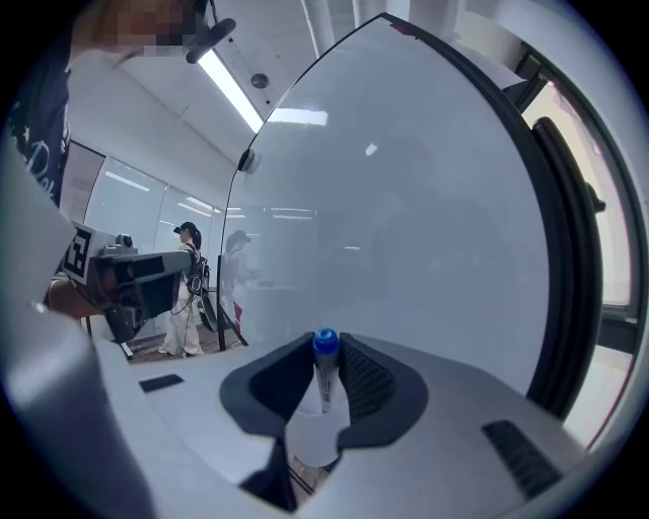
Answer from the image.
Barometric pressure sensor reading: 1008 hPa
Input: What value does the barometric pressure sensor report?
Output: 1008 hPa
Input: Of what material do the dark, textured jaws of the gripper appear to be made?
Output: Rubber or flexible plastic
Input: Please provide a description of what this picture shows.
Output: A gripper with dark jaws holds a blue-capped pen in front of a large whiteboard, while a person wearing a dark cap and light trousers stands in the background near another dark device bearing a black-and-white square tag.
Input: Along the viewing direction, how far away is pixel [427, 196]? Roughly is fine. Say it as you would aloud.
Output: eleven centimetres
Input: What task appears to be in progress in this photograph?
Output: Writing on or marking a whiteboard
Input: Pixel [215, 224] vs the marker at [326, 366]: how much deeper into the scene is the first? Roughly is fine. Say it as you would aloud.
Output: two hundred sixty-six centimetres
